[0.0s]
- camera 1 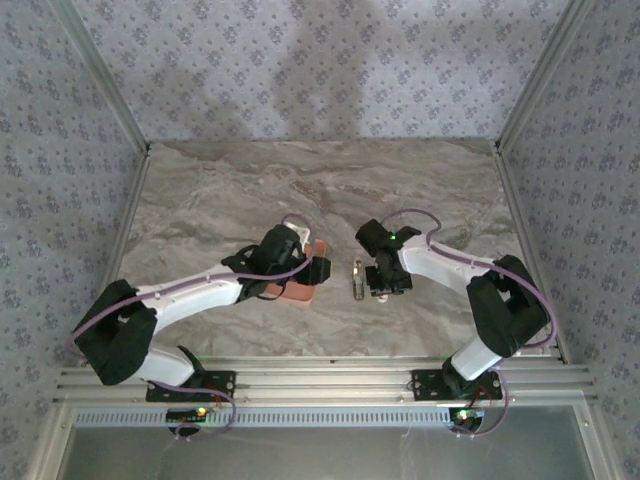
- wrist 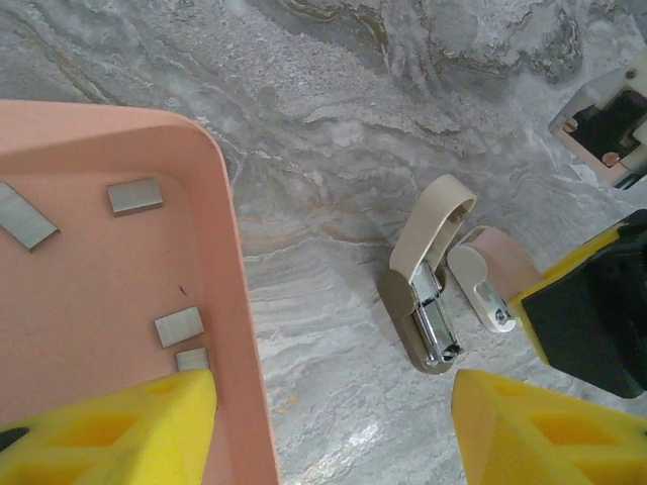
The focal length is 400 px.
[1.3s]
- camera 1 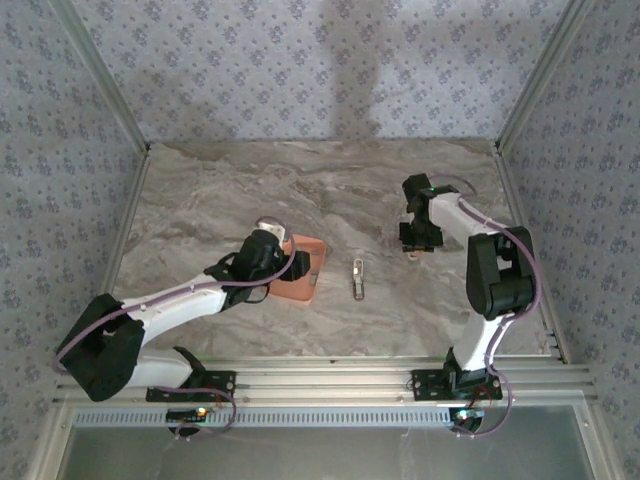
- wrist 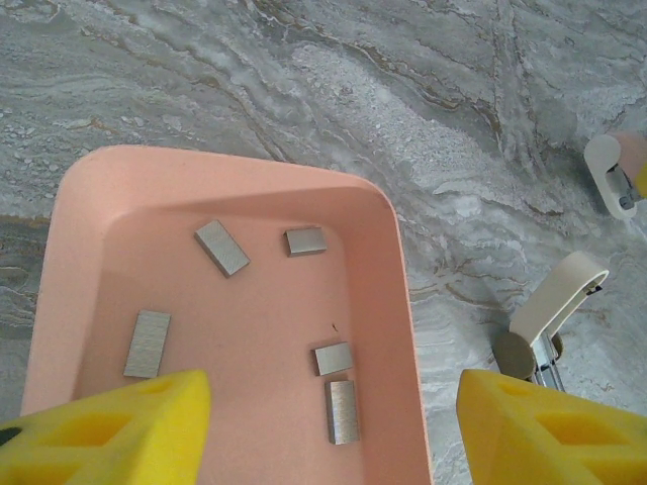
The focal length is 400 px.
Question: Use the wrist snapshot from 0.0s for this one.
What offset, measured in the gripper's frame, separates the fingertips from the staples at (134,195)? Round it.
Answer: You'd move 8 cm to the left, 2 cm up and 9 cm forward.

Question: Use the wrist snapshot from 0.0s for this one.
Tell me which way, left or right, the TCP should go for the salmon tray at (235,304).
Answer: Going by the photo, left.

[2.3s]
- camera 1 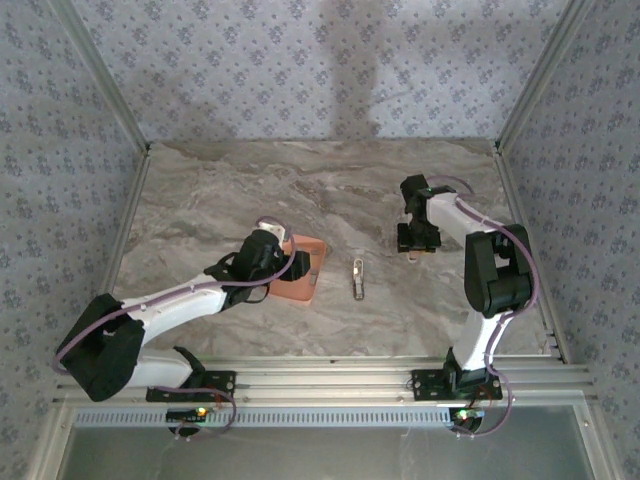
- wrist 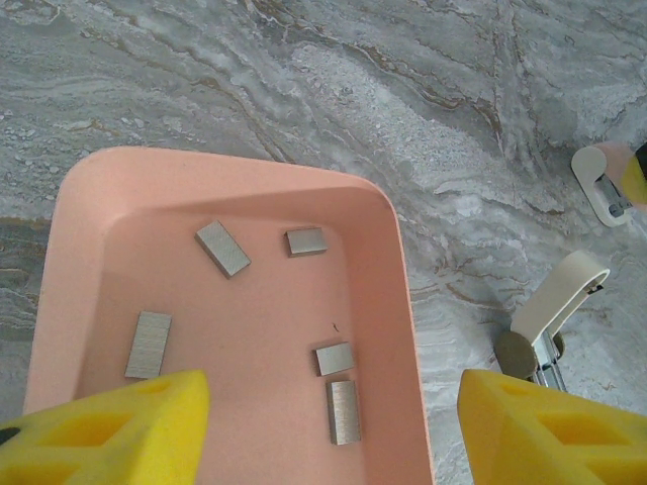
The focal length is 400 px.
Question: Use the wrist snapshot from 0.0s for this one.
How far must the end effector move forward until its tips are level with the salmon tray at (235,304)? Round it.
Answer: It's 5 cm.

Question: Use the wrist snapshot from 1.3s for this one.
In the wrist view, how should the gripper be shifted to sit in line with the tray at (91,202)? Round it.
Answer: 9 cm to the left and 2 cm up to line up with the tray at (91,202).

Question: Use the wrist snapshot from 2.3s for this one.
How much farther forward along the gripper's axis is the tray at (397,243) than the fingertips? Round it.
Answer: 9 cm forward.

